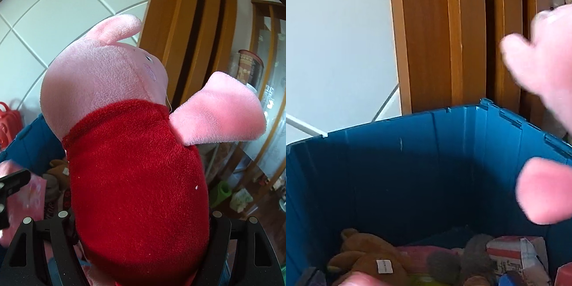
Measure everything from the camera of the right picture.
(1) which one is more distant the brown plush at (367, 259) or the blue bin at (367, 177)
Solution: blue bin
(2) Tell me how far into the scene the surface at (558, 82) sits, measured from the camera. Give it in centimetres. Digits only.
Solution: 9.8
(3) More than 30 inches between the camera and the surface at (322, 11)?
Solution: no
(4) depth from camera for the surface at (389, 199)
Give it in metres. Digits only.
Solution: 0.506
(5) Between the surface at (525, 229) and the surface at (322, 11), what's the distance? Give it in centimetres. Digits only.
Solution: 62.8
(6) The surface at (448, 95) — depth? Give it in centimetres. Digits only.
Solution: 66.9
